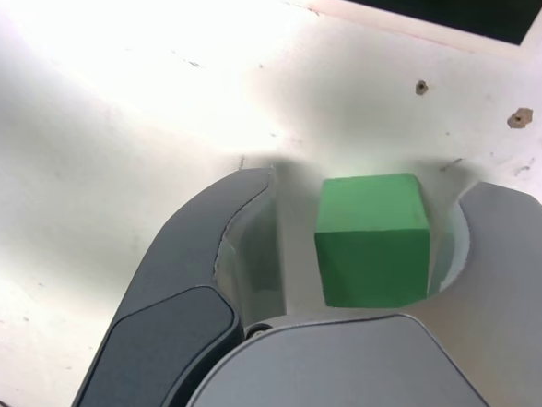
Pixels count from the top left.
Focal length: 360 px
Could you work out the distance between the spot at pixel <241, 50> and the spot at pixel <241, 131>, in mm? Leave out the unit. 34
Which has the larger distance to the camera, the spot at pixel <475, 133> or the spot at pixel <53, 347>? spot at pixel <53, 347>
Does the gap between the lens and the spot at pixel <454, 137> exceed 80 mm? yes
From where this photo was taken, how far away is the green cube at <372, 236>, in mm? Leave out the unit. 128
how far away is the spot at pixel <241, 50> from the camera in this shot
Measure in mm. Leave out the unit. 139
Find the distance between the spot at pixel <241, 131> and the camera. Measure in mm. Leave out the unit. 158
